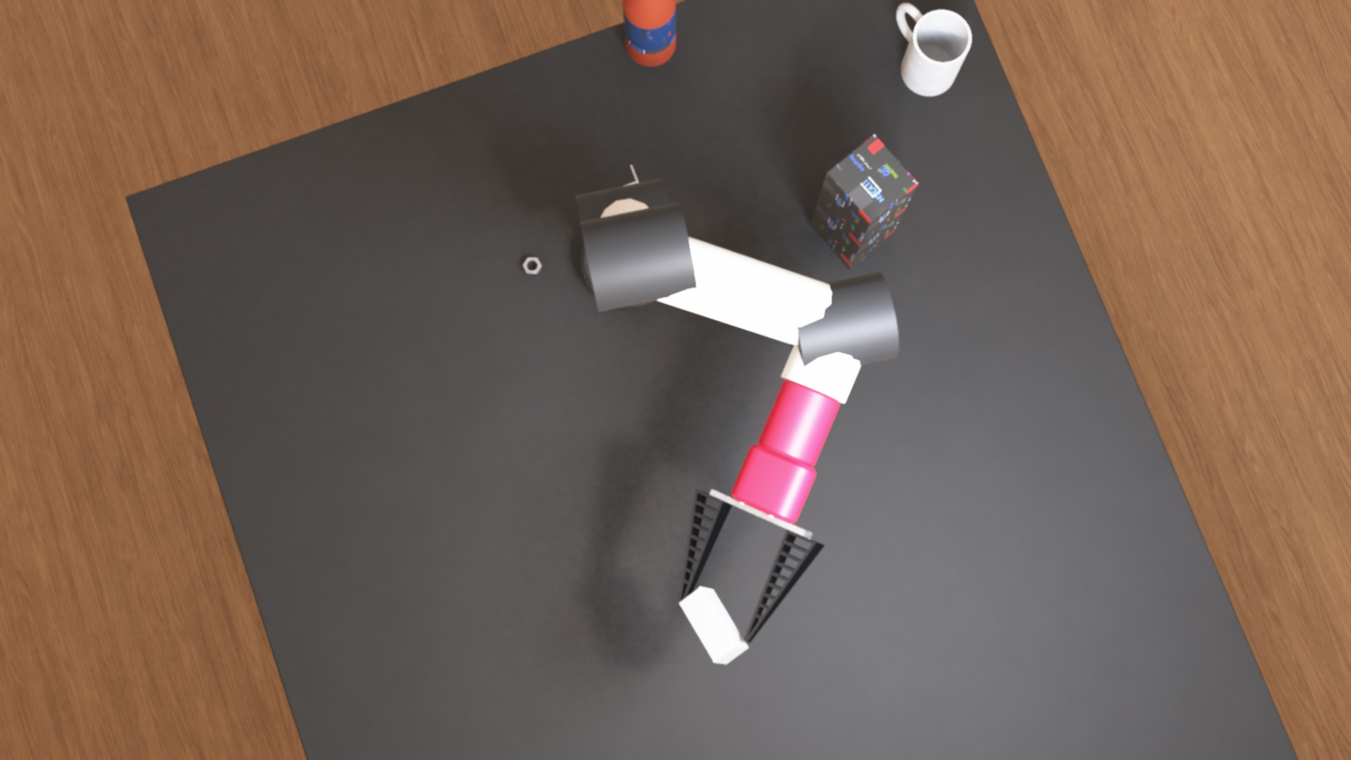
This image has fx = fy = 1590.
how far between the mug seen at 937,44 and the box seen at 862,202 They're about 0.34m apart.
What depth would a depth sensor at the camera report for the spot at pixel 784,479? 1.53m.
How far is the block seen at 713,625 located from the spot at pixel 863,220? 0.46m or so.
